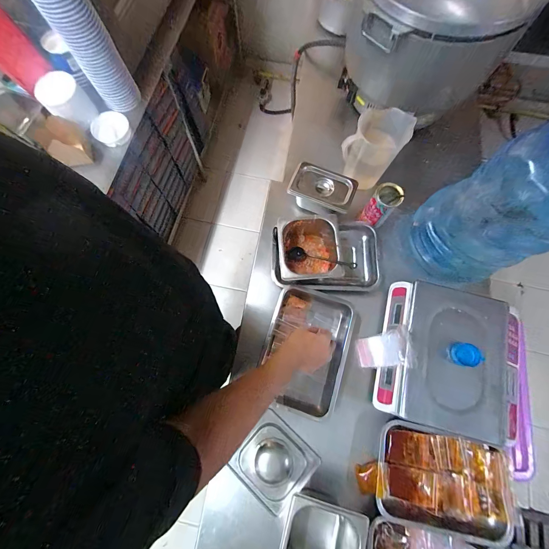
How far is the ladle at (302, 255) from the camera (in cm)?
72.6
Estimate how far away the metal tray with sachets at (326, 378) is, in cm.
69.2
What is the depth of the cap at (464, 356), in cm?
61.0
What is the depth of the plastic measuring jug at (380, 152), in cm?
82.3
